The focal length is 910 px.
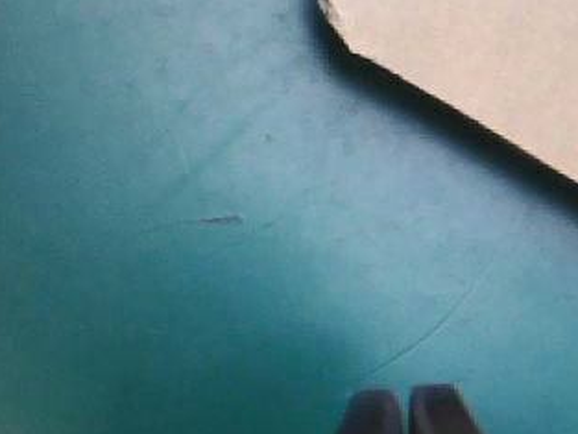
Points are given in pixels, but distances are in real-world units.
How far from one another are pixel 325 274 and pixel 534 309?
42 millimetres

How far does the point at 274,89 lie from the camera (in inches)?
6.91

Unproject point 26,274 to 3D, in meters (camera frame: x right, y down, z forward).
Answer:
(-0.047, 0.010, 0.173)

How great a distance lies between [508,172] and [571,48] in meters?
0.03

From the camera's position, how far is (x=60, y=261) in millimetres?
173

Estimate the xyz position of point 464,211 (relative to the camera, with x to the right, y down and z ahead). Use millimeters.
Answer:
(34, -1, 176)

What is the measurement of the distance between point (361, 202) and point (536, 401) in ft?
0.17

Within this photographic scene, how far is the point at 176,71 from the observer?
0.574 feet

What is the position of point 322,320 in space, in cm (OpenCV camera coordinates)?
(0.6, 2.0, 17.4)

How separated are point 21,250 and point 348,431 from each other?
91 millimetres

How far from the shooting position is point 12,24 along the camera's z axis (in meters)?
0.17

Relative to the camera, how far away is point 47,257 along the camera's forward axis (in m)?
0.17

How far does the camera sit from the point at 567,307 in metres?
0.18

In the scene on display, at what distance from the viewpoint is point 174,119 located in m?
0.17

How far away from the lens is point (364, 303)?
0.17 m

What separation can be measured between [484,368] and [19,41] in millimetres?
106

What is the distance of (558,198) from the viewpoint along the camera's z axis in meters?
0.18
